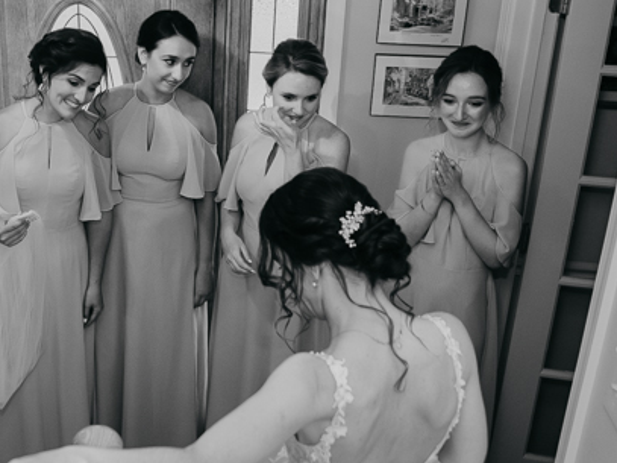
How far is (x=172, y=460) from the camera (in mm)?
1257

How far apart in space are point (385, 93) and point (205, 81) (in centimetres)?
70

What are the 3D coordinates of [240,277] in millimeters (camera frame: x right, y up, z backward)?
(-262, -172, -3004)

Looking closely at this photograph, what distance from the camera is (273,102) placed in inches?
115

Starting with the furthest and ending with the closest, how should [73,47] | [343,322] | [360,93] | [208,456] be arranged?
[360,93] > [73,47] > [343,322] > [208,456]

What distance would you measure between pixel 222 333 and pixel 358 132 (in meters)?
0.95

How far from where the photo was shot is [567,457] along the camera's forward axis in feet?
6.81

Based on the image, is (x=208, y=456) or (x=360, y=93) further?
(x=360, y=93)

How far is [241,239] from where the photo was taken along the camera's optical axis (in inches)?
118

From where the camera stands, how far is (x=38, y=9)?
118 inches

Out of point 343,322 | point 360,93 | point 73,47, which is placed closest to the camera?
point 343,322

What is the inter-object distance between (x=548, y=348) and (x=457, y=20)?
1.25 metres

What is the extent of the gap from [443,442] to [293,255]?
562 millimetres

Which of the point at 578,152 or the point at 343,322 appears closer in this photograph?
the point at 343,322

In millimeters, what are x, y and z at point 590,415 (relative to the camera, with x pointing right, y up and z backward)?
(657, -430, -1989)

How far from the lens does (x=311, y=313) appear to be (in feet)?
5.95

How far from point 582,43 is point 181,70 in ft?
4.44

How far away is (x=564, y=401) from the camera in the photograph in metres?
3.17

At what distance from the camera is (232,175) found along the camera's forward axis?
2.92 m

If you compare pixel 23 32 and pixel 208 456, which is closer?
pixel 208 456

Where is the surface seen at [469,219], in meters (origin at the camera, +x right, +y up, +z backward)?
(0.53, 0.04, -2.73)

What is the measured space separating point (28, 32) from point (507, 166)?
1.89 m

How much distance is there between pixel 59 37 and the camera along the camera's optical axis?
260 cm
